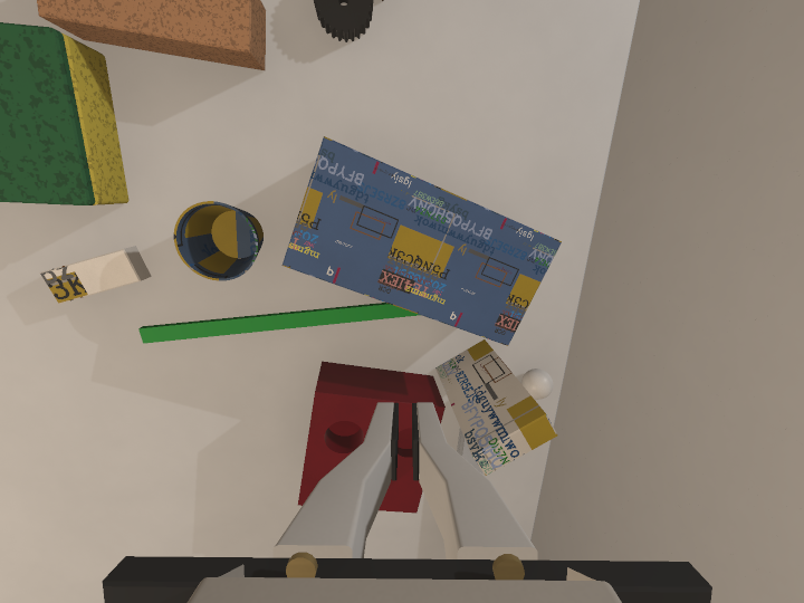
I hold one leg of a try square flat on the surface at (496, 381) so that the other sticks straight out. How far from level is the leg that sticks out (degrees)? 0
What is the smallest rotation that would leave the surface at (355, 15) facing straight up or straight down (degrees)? 0
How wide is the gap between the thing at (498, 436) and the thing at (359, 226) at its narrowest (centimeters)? 2.6
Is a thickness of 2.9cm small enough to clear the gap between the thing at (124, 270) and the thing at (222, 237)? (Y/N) Y
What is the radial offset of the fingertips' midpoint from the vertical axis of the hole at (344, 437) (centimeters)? 10.0
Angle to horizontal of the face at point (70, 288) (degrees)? 0
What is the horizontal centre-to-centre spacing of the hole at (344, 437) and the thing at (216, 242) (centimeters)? 16.4
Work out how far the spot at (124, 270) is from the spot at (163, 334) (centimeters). 5.5
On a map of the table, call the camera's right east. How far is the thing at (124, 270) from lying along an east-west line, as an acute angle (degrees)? 15
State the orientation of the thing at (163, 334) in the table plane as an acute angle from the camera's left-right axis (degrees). 4
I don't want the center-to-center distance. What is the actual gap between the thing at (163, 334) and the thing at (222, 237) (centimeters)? 4.4
